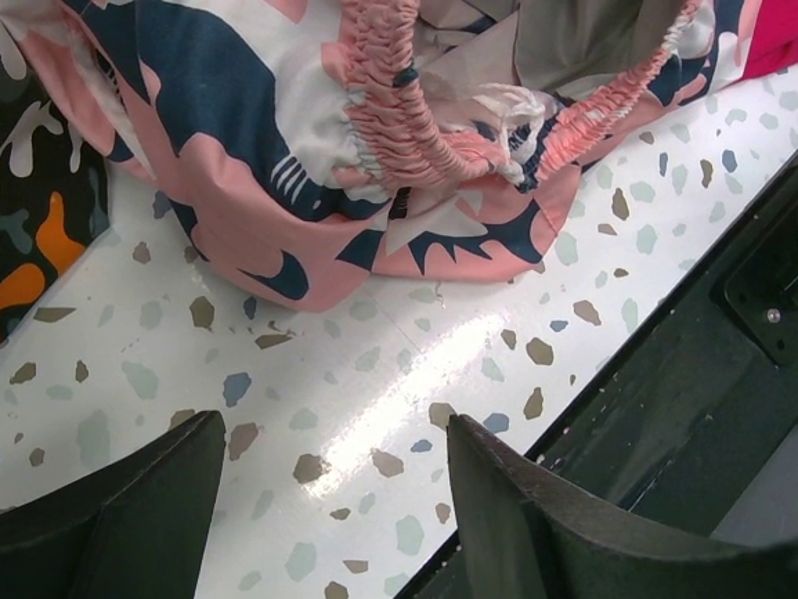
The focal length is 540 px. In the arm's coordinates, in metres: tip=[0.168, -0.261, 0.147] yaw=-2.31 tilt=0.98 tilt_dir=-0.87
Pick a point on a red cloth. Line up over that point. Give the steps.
Red cloth: at (775, 40)
Going straight down, the gripper lands at: (293, 416)
Error right in the picture ≈ 0.313 m
Error up in the picture ≈ 0.247 m
Picture right, in the arm's axes = (cos(yaw), sin(yaw)) = (cos(-2.31), sin(-2.31)) = (-0.674, -0.739)
Picture up, in the arm's axes = (-sin(yaw), cos(yaw)) = (0.739, -0.674)
Move = error right · picture right + error up · picture up = 0.313 · (-0.674, -0.739) + 0.247 · (0.739, -0.674) = (-0.028, -0.398) m
New position = tip + move = (0.168, -0.261) + (-0.028, -0.398) = (0.140, -0.659) m
Length of the move = √((-0.028)² + (-0.398)²) = 0.399 m
Lined up before moving (within 0.02 m)? 0.399 ≥ 0.02, so no
